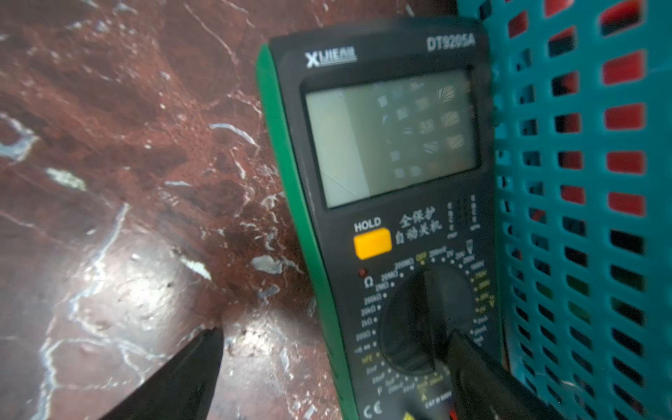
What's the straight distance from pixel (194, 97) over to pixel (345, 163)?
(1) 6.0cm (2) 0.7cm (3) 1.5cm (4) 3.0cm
1
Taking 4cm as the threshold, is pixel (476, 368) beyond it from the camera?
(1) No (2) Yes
2
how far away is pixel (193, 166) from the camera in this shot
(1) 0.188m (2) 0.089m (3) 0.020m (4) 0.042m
2
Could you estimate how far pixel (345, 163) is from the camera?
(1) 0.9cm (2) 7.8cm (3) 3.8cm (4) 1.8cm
2
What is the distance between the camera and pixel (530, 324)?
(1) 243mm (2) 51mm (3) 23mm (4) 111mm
4
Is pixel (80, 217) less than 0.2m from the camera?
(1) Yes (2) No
1
